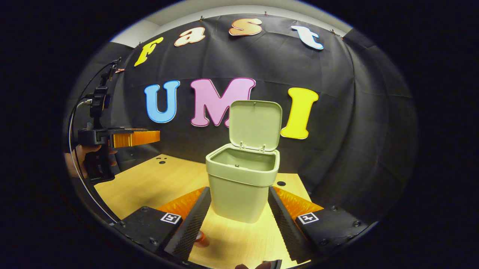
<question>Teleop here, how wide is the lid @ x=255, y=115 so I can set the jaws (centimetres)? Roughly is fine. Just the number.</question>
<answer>20</answer>
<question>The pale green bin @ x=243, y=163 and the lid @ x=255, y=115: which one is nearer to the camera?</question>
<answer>lid</answer>
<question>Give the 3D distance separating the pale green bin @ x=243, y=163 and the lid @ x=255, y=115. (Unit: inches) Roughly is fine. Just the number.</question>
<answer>9</answer>
